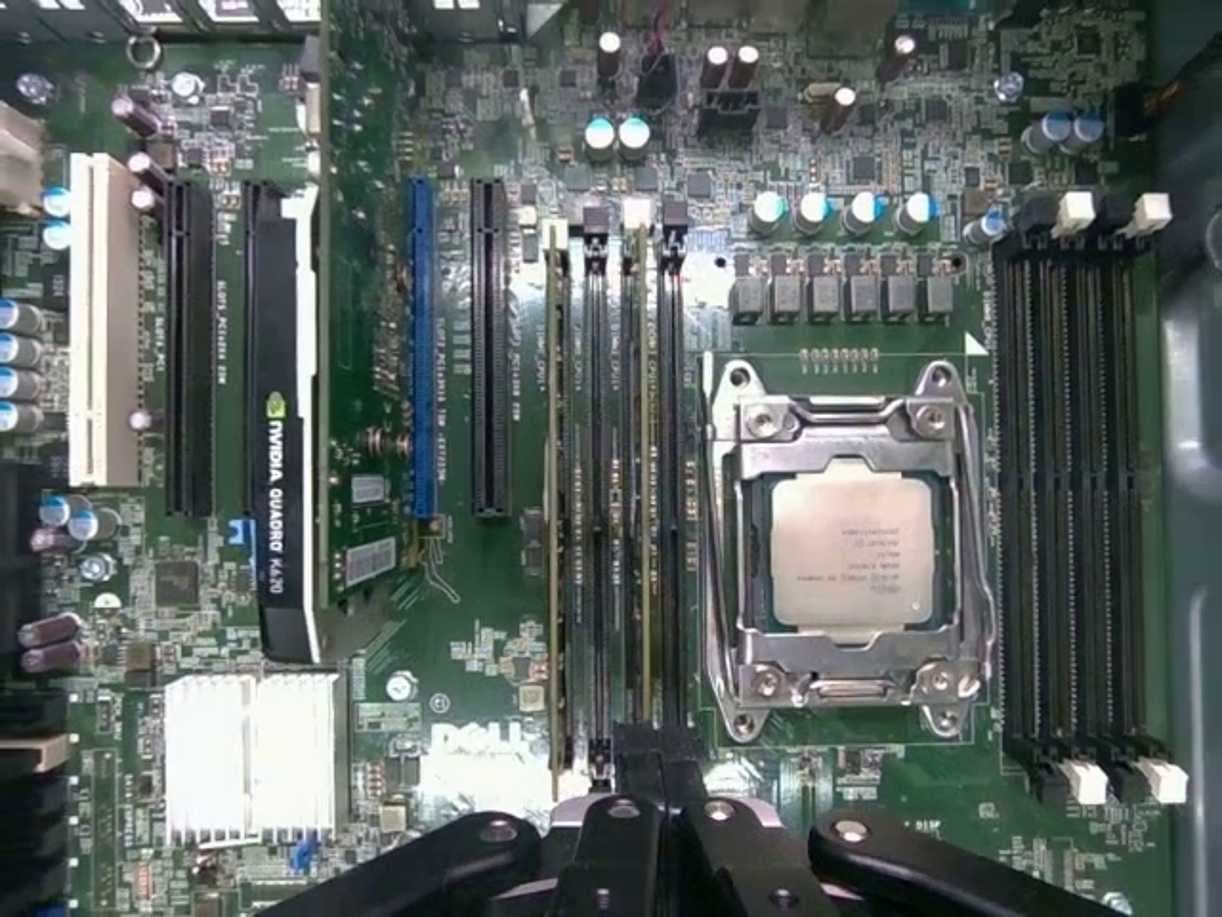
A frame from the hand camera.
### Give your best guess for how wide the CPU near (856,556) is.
It's about 0.044 m across.

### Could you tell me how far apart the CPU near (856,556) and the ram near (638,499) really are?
The distance is about 0.060 m.

